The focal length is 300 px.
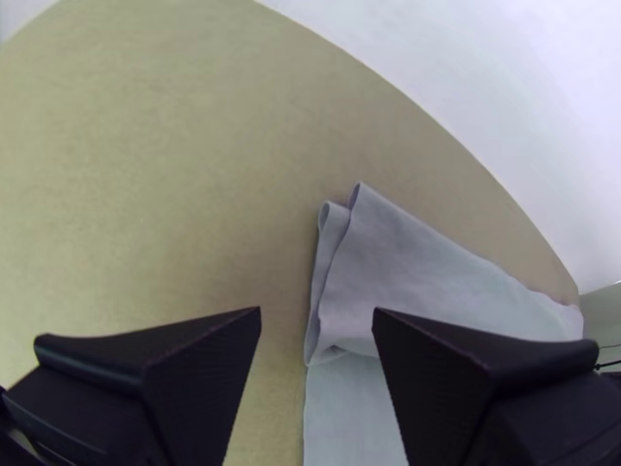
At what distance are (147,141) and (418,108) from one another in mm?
320

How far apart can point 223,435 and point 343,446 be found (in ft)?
0.426

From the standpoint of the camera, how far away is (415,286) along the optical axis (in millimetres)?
231

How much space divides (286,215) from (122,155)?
0.114m

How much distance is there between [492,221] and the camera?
356 mm

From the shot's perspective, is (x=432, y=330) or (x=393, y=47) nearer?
(x=432, y=330)

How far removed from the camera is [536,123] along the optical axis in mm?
319

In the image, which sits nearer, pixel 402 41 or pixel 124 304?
pixel 124 304

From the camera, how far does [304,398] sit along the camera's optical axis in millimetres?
160

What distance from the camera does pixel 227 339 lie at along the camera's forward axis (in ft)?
0.247

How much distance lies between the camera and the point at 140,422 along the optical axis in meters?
0.036

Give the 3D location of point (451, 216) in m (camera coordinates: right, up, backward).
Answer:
(0.153, 0.019, -0.298)

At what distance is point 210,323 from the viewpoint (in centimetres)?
7.5

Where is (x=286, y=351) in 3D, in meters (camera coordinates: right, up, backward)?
(-0.014, -0.070, -0.166)

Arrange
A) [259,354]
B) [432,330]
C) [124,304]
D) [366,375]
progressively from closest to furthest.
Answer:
[432,330], [124,304], [259,354], [366,375]

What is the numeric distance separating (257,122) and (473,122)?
31.6 cm

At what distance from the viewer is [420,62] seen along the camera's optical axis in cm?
30.5

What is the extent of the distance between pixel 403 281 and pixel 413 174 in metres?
0.118

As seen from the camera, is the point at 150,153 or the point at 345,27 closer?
the point at 150,153

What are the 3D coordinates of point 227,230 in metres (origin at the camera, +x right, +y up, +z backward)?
(-0.049, 0.001, -0.172)

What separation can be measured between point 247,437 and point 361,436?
3.23 inches

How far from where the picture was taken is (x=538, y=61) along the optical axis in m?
0.241

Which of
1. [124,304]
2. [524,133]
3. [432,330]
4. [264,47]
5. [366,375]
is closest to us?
[432,330]
